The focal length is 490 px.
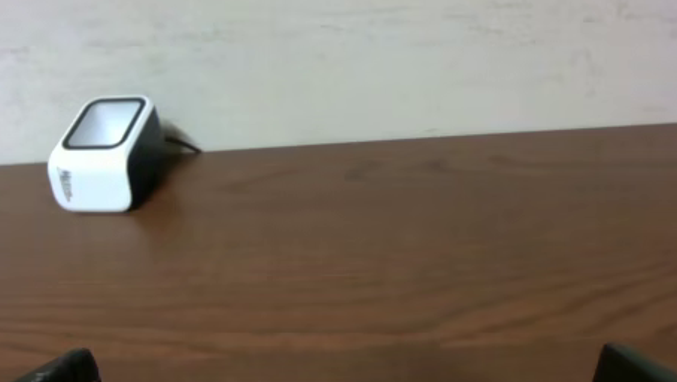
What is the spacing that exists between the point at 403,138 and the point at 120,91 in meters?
0.35

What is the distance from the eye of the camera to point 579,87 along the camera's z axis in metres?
0.58

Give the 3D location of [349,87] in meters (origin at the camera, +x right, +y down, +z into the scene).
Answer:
(0.013, -0.122, 0.579)

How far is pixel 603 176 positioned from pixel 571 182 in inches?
1.39

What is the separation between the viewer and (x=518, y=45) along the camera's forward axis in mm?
556

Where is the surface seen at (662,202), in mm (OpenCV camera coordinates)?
(297, 10, 439)

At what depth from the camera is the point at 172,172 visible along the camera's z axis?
0.57m

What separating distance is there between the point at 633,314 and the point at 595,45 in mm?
355

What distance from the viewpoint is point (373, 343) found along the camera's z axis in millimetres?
313

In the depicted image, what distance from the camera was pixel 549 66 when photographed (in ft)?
1.86

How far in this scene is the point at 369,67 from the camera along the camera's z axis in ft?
1.87

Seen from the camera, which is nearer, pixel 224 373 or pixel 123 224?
pixel 224 373

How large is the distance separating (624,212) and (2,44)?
2.237 ft

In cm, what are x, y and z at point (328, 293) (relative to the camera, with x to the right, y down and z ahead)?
(-0.7, 7.7, 36.2)

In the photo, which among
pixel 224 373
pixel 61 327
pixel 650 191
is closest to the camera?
pixel 224 373

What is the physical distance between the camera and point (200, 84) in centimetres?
58.1

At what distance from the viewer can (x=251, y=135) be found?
60.9 centimetres

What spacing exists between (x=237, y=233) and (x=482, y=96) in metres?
0.33

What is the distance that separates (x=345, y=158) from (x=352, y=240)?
169mm

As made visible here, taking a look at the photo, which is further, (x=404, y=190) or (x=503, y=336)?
(x=404, y=190)

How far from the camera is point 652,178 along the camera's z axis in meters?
0.48

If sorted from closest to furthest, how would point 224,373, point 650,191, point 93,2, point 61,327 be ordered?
point 224,373 < point 61,327 < point 650,191 < point 93,2

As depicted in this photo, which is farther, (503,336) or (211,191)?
(211,191)
